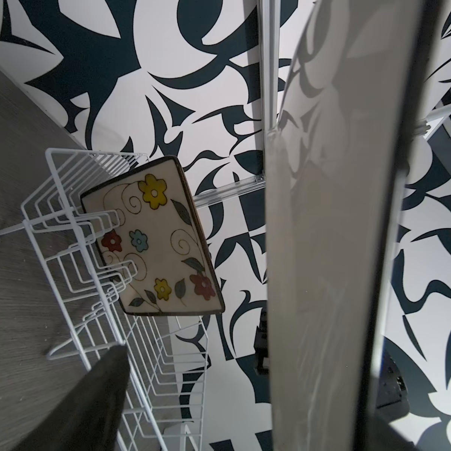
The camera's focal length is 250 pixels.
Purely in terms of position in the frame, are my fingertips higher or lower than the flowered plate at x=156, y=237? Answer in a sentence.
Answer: The fingertips are lower in the frame.
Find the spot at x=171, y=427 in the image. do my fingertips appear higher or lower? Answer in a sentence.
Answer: The fingertips are higher in the image.
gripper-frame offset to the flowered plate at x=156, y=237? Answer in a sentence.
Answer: Move the gripper 74 mm to the left, 107 mm down and 261 mm forward.
